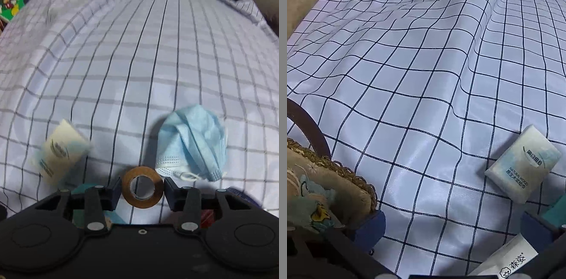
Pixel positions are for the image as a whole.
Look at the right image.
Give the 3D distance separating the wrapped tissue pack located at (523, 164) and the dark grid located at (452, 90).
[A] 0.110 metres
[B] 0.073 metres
A
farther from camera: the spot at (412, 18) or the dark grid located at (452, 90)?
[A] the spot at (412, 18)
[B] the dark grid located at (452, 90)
A
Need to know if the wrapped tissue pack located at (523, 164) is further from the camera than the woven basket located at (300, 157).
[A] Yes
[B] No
A
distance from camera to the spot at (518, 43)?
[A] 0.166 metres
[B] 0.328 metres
B
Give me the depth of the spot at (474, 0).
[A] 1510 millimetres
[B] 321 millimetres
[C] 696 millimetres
B
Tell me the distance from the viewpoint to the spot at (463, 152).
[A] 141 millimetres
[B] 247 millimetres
B
